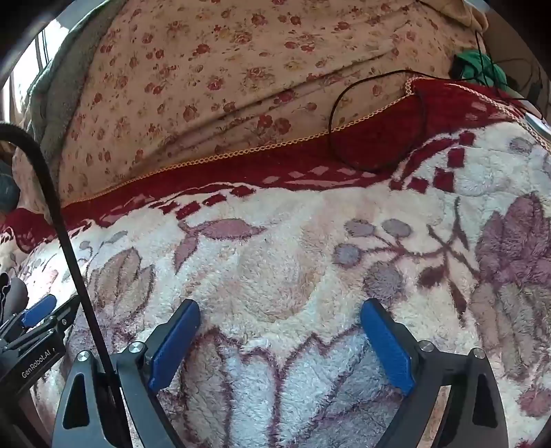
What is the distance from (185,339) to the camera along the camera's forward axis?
0.289ft

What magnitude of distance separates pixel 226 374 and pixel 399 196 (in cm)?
20.9

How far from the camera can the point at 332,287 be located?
12.0cm

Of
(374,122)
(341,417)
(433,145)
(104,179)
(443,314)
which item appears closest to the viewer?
(341,417)

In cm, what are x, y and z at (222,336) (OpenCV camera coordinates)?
(-2.9, 5.0, 10.5)

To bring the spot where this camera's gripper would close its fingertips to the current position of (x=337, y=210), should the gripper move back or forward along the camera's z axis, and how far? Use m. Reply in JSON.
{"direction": "forward", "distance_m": 0.041}

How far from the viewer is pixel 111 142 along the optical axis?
0.278 metres

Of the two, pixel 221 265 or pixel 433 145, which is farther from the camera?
pixel 433 145

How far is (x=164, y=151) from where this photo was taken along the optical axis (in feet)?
0.938

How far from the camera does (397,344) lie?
66 millimetres

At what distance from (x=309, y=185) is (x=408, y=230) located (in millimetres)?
105

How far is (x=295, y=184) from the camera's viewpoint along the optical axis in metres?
0.209

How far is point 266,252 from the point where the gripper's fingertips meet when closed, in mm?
35

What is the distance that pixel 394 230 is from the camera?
150 millimetres

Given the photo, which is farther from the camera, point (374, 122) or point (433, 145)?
point (374, 122)

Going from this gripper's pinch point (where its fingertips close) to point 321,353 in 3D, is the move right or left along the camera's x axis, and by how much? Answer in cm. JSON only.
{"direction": "right", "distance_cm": 2.1}

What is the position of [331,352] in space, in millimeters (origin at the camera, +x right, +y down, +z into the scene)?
(27, 53, 93)

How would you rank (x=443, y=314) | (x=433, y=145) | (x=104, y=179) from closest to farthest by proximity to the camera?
(x=443, y=314) < (x=433, y=145) < (x=104, y=179)

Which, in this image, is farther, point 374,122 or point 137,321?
point 374,122

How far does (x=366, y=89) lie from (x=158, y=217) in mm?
333

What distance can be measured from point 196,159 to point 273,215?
0.210 m

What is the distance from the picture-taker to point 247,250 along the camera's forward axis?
0.478 feet

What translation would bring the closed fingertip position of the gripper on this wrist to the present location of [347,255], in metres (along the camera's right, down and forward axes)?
(0.046, -0.029, 0.005)

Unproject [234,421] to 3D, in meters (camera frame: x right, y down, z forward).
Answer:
(-0.020, 0.083, 0.072)

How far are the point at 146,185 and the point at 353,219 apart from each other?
302mm

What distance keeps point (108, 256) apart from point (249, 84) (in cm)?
29.2

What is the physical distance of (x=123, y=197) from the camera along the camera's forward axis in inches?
10.78
